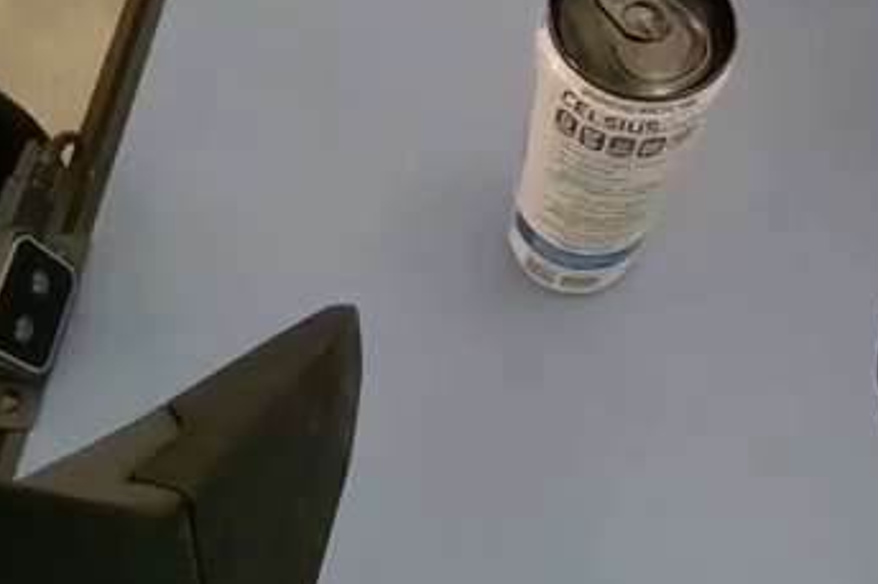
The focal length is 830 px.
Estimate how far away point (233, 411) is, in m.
0.073
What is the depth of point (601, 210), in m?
0.280
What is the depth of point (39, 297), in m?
0.300
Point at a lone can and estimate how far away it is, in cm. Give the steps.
Position in the image: (621, 121)
Edges: (533, 102), (692, 136)
Span in the image = sqrt((692 - 533)^2 + (136 - 102)^2) = 163 px
True span ≈ 4.8 cm
Distance = focal length * true span / span in the image = 830 * 4.8 / 163 = 24.4 cm
